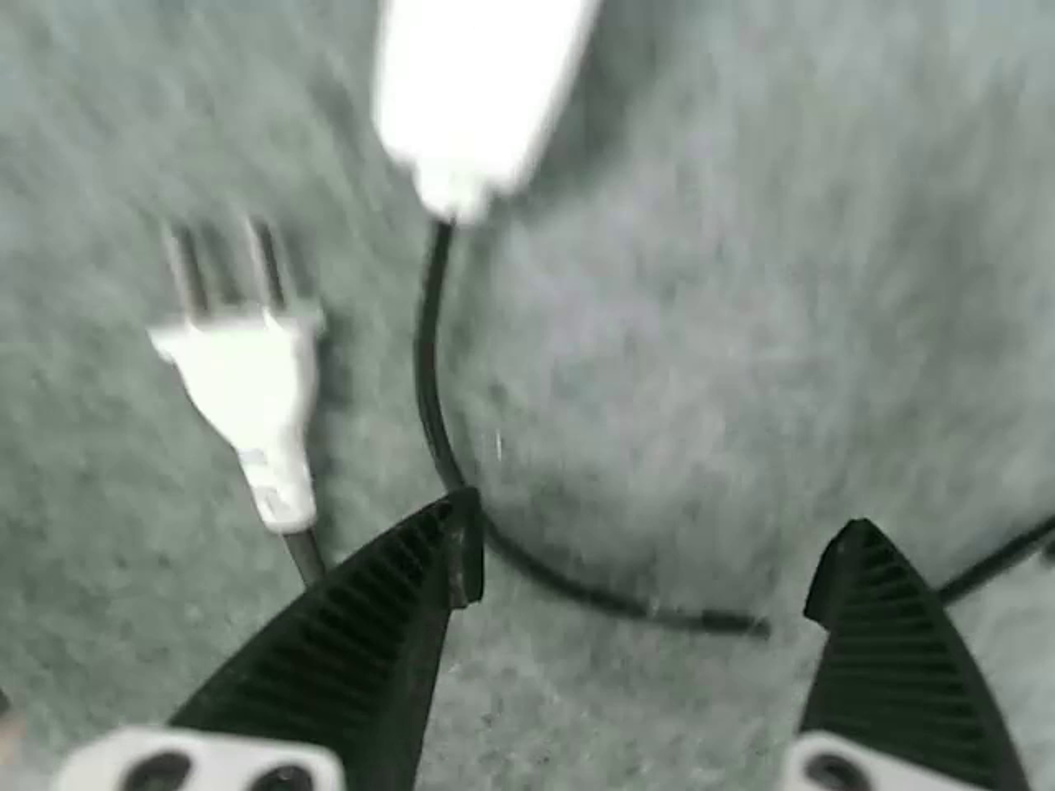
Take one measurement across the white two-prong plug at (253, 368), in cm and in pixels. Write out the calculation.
Actual size ≈ 2.4 cm
Edge pixels: (195, 405), (324, 325)
Size in the image = sqrt((324 - 195)^2 + (405 - 325)^2) = 152 px
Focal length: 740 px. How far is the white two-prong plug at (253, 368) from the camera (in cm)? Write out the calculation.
Depth = focal length * actual size / size in the image = 740 * 2.4 / 152 = 11.7 cm
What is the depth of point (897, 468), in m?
0.14
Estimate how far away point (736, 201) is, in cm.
12.1
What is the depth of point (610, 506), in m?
0.14
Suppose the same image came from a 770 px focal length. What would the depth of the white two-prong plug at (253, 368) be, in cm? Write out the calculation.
Depth = focal length * actual size / size in the image = 770 * 2.4 / 152 = 12.2 cm
